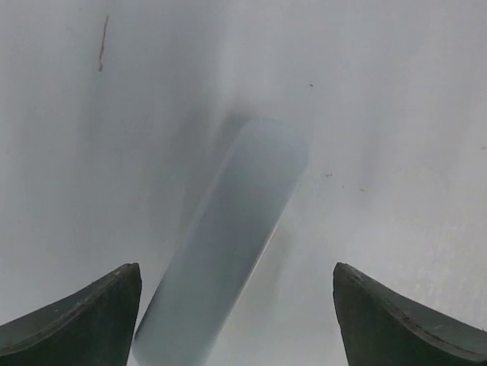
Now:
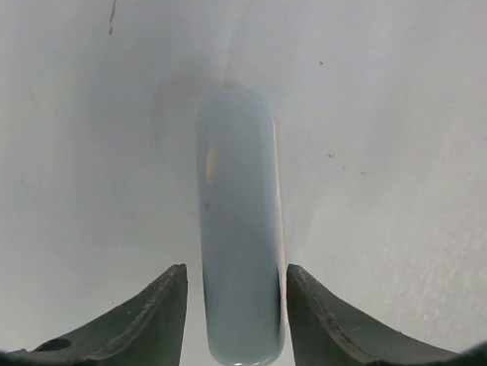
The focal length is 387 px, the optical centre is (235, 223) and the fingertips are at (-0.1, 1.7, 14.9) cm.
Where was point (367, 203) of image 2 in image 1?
[368, 219]
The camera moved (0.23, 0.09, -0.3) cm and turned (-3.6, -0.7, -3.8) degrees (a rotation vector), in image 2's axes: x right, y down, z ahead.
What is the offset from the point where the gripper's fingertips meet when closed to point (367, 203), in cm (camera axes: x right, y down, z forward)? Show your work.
Same point in image 1: (368, 219)
Lens distortion: small
Corrected for the turn = (368, 219) rotated by (3.6, 0.7, 3.8) degrees = (374, 204)
Parallax in x = 374 - 367 = 7 px, too small to triangulate
Depth by eye ≈ 17.2 cm
Right of the camera = (x - centre x) · depth / focal length = (367 - 235) · 17.2 / 387 = 5.9 cm
Down from the camera = (y - centre y) · depth / focal length = (203 - 223) · 17.2 / 387 = -0.9 cm
Offset = (right, down, depth) - fingertips = (5.9, -0.9, 17.2) - (-0.1, 1.7, 14.9) = (6.0, -2.6, 2.3) cm
Between the fingers? no
